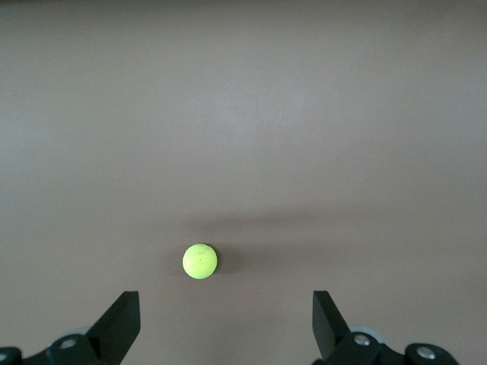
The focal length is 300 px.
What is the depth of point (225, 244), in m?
0.602
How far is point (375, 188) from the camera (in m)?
0.578
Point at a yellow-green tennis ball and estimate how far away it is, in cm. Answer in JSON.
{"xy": [200, 258], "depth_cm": 55.4}
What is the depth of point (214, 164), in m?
0.585
